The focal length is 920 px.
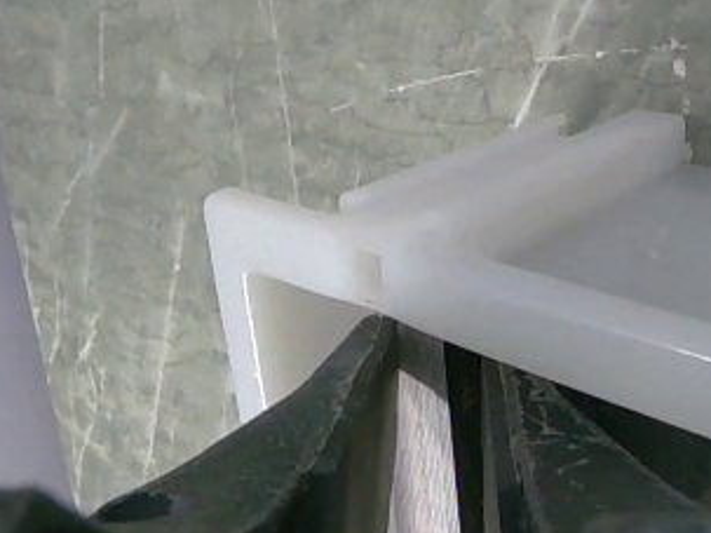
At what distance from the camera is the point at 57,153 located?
35.9 cm

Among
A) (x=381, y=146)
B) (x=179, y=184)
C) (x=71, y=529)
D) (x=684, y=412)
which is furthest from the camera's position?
(x=179, y=184)

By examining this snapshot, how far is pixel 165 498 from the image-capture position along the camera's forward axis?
80 millimetres

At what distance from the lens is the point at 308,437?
0.096 metres

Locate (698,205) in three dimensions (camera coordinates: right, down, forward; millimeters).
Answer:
(57, -10, 147)

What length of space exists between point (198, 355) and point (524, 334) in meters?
0.229

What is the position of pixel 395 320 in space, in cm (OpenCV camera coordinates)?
(0.6, 0.8, 13.9)

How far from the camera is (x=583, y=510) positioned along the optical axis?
0.247 feet

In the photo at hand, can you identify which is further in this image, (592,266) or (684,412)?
(592,266)

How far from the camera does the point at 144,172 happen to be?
31.5cm

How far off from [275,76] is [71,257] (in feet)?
0.549

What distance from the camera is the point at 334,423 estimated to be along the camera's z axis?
3.91 inches

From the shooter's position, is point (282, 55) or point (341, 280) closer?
point (341, 280)

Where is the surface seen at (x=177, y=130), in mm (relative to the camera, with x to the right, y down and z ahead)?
(-54, -42, 291)

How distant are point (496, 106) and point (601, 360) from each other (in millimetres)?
98

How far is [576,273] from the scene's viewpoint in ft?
0.425

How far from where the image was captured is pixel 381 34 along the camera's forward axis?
0.698 ft

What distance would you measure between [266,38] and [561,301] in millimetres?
154

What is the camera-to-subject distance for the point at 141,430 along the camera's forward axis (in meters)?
0.388

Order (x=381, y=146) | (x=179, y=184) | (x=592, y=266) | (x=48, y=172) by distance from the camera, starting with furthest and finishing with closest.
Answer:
1. (x=48, y=172)
2. (x=179, y=184)
3. (x=381, y=146)
4. (x=592, y=266)

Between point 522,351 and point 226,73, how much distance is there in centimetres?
16.9

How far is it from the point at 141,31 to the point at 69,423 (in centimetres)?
22.4

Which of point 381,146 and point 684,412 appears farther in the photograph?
point 381,146
